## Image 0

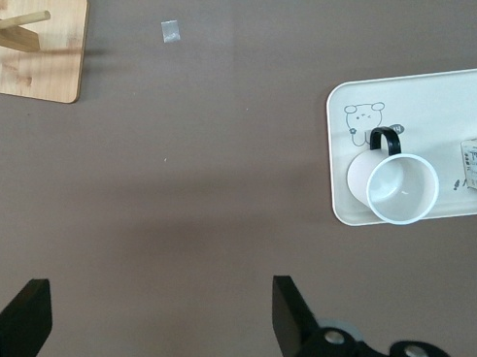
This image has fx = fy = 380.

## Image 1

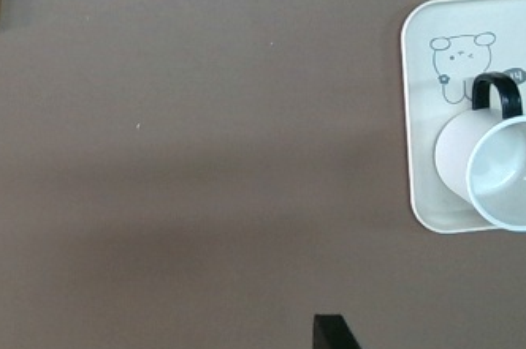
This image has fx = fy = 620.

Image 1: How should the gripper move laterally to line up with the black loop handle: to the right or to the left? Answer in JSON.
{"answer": "right"}

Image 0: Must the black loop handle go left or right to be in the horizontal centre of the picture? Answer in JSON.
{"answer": "left"}

